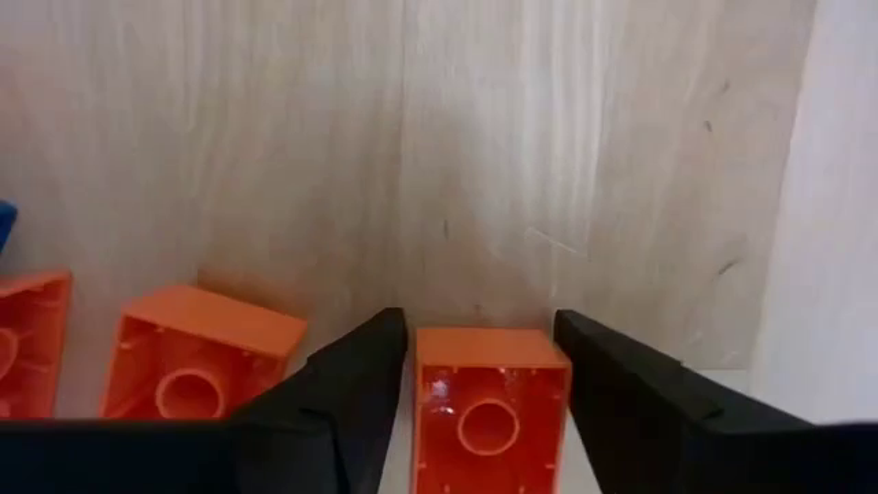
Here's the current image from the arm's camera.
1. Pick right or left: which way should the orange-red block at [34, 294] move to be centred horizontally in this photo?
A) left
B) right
B) right
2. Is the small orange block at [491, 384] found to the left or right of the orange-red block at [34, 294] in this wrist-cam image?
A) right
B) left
A) right
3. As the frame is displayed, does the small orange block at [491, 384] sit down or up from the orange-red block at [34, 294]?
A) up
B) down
B) down
